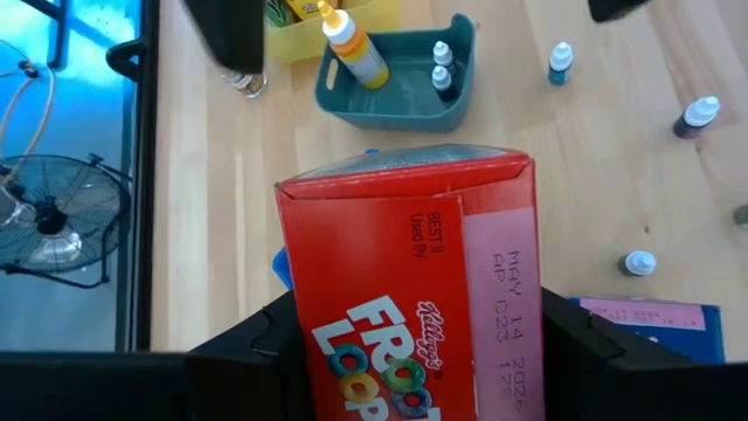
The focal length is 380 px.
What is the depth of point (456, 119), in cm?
36.3
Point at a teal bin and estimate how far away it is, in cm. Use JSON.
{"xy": [401, 107], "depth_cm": 41.3}
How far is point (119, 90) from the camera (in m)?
2.10
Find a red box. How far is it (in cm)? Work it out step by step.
Location: (411, 227)
Endpoints: (295, 292), (537, 280)
Span in pixels = √((537 - 295)² + (292 - 280)²) = 242 px
Real span ≈ 4.2 cm
Distance = focal length · real span / span in pixels = 380 · 4.2 / 242 = 6.6 cm
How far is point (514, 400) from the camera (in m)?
0.07
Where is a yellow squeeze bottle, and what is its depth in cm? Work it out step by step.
Location: (352, 46)
Endpoints: (337, 55), (363, 32)
Span in pixels = √((363 - 337)² + (55 - 32)²) = 35 px
Real span ≈ 3.3 cm
Distance = focal length · real span / span in pixels = 380 · 3.3 / 35 = 35.8 cm
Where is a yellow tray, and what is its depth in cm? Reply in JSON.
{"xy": [295, 42], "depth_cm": 44.6}
